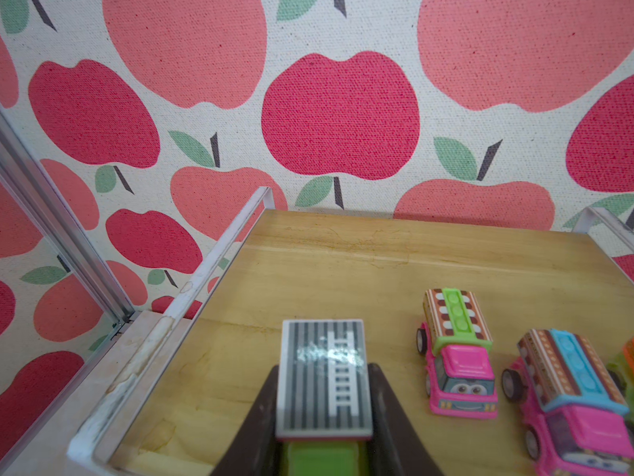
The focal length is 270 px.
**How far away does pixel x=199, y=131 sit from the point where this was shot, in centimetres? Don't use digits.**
Thirty-five centimetres

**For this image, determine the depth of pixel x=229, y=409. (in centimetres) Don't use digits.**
Fourteen centimetres

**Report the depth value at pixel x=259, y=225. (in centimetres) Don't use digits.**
Twenty-five centimetres

